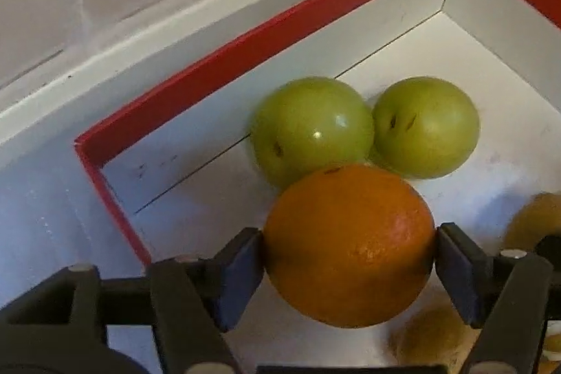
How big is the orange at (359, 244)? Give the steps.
Real size ≈ 5.0 cm
Endpoints: (265, 255), (434, 237)
Size in pixels = √((434 - 265)² + (255 - 237)²) = 170 px
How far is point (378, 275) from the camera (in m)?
0.126
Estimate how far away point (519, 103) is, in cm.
26.1
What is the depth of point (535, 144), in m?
0.247
